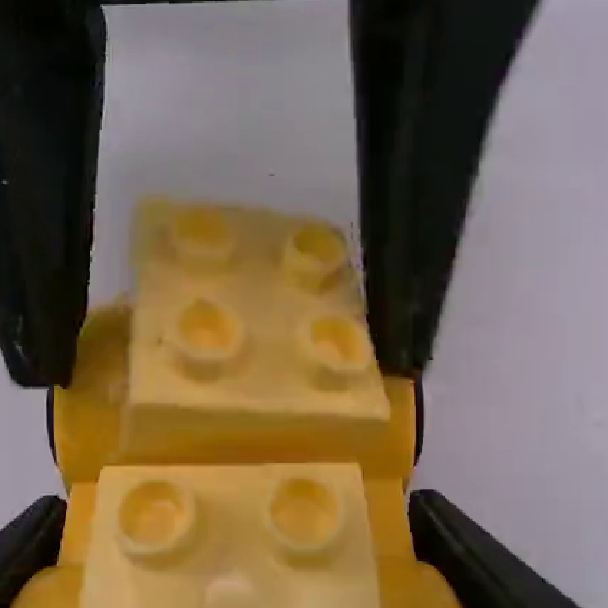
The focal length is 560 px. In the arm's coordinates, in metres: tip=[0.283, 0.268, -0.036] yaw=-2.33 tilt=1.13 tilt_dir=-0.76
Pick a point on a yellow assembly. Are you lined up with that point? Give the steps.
Yellow assembly: at (230, 594)
Going straight down, the gripper lands at: (243, 526)
Offset right in the picture: about -0.001 m
Offset up in the picture: about -0.018 m
Picture right, in the arm's axes = (cos(yaw), sin(yaw)) = (cos(-2.33), sin(-2.33)) = (-0.688, -0.725)
Picture up, in the arm's axes = (-sin(yaw), cos(yaw)) = (0.725, -0.688)
Move = offset right * picture right + offset up * picture up = -0.001 * (-0.688, -0.725) + (-0.018) * (0.725, -0.688) = (-0.012, 0.013) m
Goal = tip + move = (0.283, 0.268) + (-0.012, 0.013) = (0.271, 0.281) m
Length of the move = sqrt((-0.012)^2 + 0.013^2) = 0.018 m
Lined up (within 0.02 m)? 0.018 < 0.02, so yes
